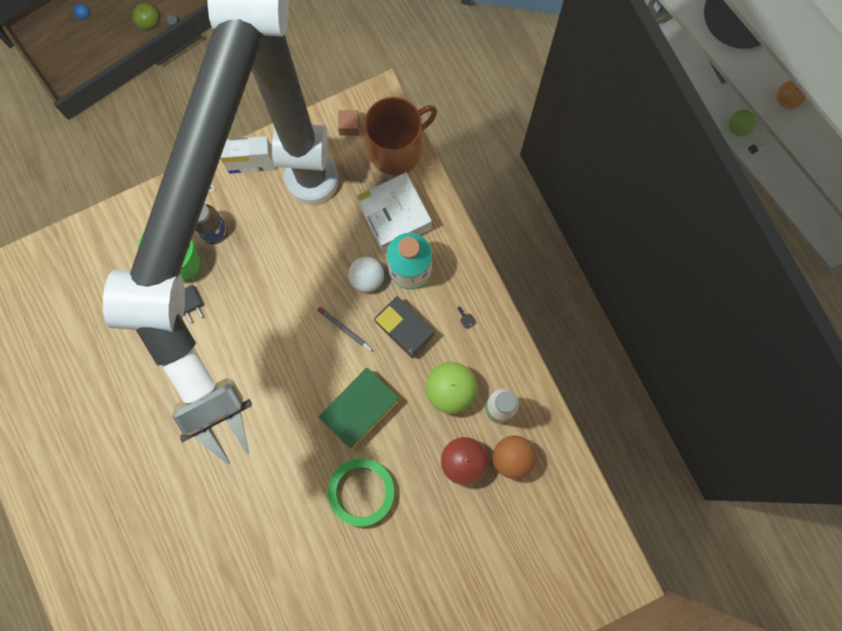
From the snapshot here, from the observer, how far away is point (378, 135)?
1587mm

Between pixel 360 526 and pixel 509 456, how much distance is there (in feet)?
0.828

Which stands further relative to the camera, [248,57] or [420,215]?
[420,215]

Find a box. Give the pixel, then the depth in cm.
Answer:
(248,155), 150.3 cm

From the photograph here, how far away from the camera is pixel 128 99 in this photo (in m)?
2.522

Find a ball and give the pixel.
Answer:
(514,457)

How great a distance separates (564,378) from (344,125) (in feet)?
3.490

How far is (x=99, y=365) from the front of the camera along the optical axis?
1.522m

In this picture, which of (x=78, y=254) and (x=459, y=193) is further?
(x=459, y=193)

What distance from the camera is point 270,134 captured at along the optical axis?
1592mm

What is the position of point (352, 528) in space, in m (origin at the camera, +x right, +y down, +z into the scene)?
(-0.106, 0.332, 1.474)

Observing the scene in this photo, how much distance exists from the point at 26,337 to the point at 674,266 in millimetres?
1151

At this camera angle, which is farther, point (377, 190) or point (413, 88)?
point (413, 88)

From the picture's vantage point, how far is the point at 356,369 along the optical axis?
1.519 meters

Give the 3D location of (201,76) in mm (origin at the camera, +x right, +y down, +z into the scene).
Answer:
(-233, -253, 1005)

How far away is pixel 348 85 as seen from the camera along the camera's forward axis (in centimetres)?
252.7

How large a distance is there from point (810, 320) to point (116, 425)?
1067 millimetres

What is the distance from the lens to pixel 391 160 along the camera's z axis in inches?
59.41

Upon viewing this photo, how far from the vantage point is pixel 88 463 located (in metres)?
1.494
